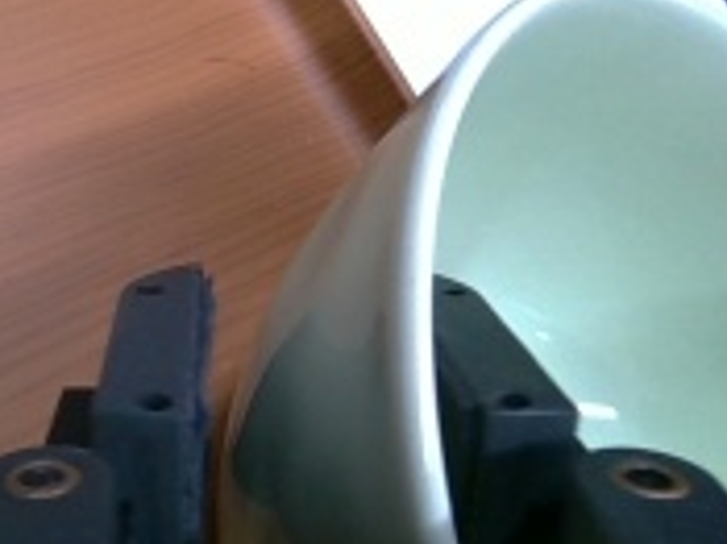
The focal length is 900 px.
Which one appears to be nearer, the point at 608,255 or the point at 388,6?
the point at 608,255

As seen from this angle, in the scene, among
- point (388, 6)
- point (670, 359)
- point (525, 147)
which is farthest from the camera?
point (388, 6)

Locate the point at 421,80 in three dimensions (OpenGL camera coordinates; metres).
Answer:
(0.011, 0.040, -0.197)

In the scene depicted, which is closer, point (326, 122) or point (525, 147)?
point (525, 147)

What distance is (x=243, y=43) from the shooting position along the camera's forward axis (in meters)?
0.17

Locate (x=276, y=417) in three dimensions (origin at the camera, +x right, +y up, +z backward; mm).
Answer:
(-8, -14, -84)

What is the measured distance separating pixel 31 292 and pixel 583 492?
81 mm

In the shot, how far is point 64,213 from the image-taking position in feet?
0.42

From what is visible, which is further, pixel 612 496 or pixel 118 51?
pixel 118 51

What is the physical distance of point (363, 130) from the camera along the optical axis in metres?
0.17

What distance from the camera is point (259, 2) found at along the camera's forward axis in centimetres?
16.9

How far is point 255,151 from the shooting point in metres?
0.16

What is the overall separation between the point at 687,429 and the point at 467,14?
10.5cm

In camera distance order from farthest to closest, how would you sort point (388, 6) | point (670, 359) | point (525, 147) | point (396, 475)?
1. point (388, 6)
2. point (670, 359)
3. point (525, 147)
4. point (396, 475)

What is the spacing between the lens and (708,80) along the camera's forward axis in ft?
0.43

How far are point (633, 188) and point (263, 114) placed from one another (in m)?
0.06

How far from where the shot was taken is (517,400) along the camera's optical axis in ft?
0.26

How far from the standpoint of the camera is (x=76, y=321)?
0.406 feet

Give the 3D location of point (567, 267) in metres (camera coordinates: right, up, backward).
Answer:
(0.034, 0.000, -0.162)

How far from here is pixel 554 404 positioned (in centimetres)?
7.9

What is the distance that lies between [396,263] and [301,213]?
0.278 ft

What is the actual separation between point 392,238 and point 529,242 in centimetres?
8.6

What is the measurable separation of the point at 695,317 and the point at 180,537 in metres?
0.11
